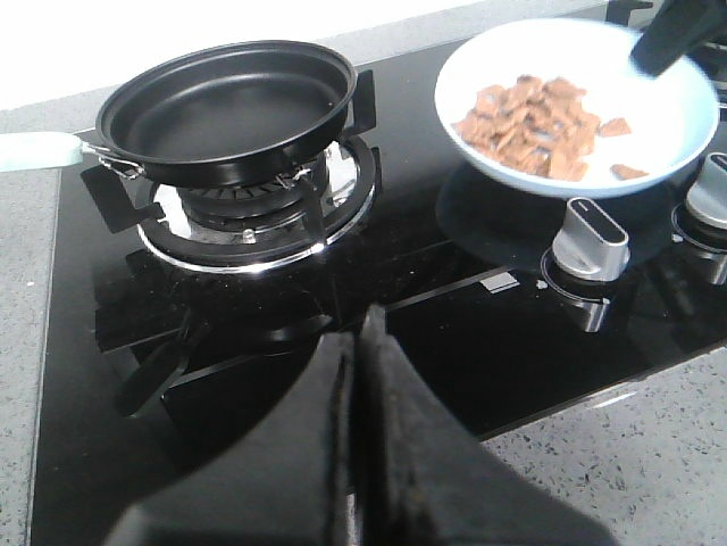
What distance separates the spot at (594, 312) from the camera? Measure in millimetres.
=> Around 312 millimeters.
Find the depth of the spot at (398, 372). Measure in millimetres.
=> Around 100 millimeters.
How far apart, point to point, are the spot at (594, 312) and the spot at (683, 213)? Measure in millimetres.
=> Around 103 millimeters.
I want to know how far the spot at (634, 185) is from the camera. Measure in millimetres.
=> Around 335 millimeters.
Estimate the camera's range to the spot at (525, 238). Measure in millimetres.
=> Around 361 millimeters.
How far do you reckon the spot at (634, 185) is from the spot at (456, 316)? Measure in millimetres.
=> Around 133 millimeters.
